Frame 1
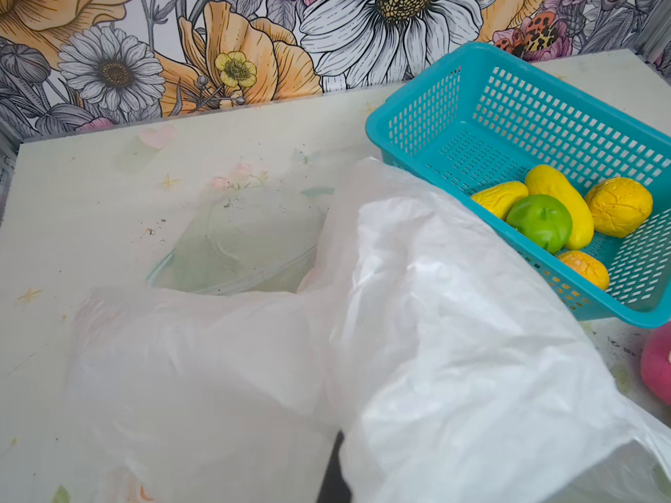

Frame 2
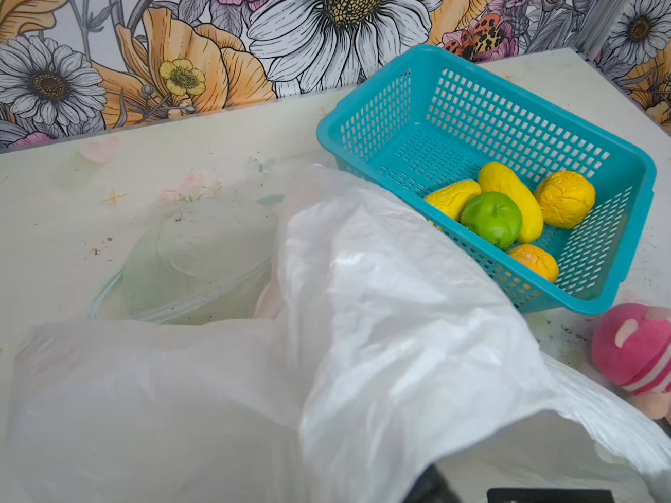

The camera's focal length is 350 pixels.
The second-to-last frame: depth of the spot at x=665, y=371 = 33 centimetres
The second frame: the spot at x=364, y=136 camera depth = 48 centimetres
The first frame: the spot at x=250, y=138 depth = 55 centimetres
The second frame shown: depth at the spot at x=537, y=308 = 38 centimetres
